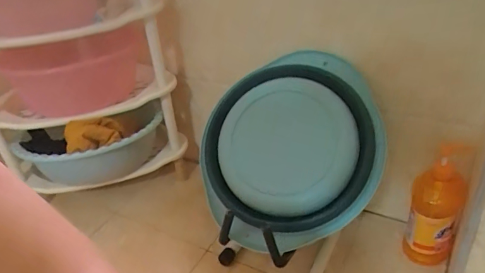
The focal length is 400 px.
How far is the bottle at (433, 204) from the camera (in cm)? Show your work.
Edges: (448, 142), (426, 265)
True span ≈ 25.1 cm
Span in pixels = √((448 − 426)² + (265 − 142)²) = 125 px
Depth = focal length × true span ÷ span in pixels = 400 × 25.1 ÷ 125 = 80.3 cm
